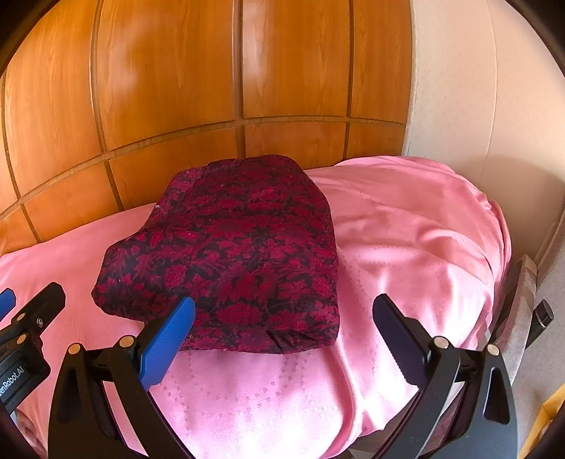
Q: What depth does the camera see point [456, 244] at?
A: 0.301 meters.
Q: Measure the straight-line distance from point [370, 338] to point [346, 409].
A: Approximately 0.080 meters.
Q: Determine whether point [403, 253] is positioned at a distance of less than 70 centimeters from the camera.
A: yep
